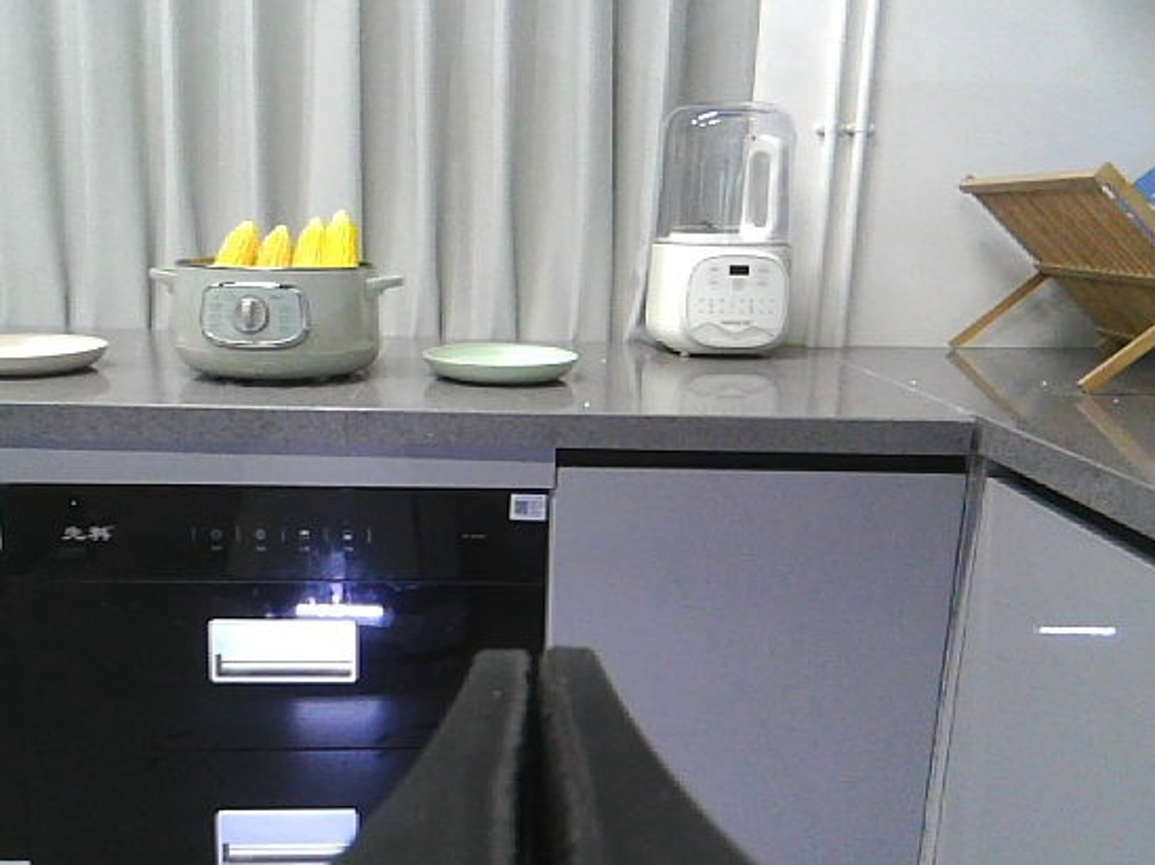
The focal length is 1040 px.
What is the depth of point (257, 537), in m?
1.11
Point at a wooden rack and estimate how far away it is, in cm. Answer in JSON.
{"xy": [1095, 257], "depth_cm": 148.1}
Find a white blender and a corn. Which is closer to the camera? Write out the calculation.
White blender: at (720, 228), depth ≈ 161.1 cm
Corn: at (280, 245), depth ≈ 136.3 cm
Compare the depths: 136.3 < 161.1
Closer to the camera: corn
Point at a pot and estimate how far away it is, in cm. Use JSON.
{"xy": [270, 314], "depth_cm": 118.3}
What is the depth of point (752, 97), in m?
1.70
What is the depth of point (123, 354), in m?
1.43
